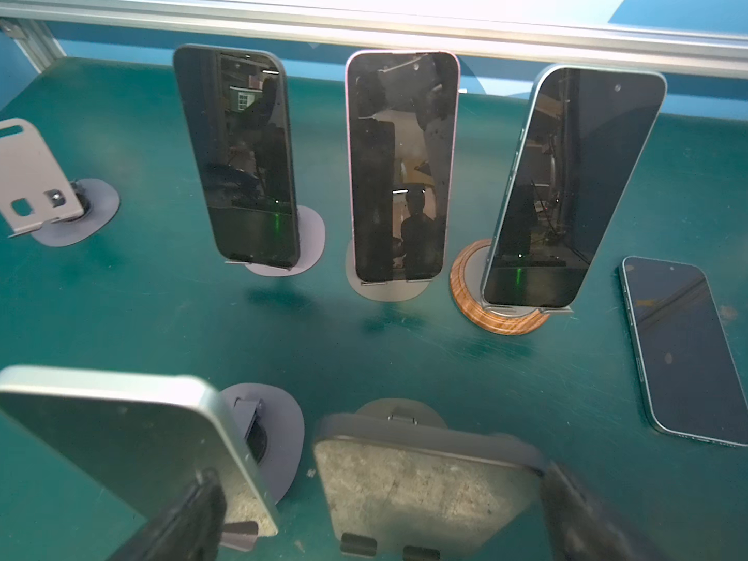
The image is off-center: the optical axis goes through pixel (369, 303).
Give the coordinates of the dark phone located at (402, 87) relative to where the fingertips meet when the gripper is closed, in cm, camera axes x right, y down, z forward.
1.7, -16.3, 11.9

